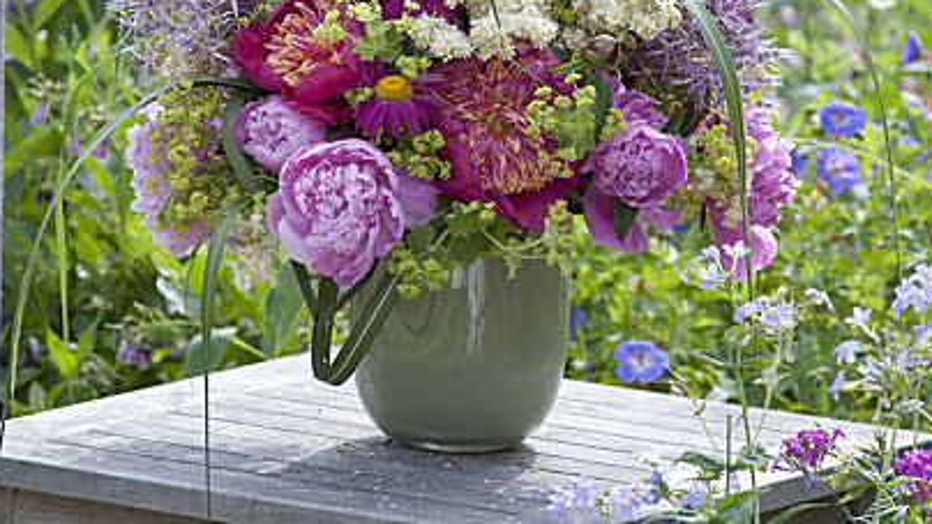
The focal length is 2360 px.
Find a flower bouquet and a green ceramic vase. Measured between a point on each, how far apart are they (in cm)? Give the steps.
Flower bouquet: pixel (446, 68), depth ~ 149.8 cm
Green ceramic vase: pixel (469, 358), depth ~ 156.5 cm
Difference across the image ~ 19.2 cm
Depth difference = 156.5 - 149.8 = 6.7 cm
Straight-line distance = sqrt(difference across the image**2 + depth difference**2) = sqrt(19.2**2 + 6.7**2) = 20.3 cm
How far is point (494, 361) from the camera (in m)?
1.570
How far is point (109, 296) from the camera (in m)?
2.205
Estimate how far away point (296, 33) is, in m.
1.500
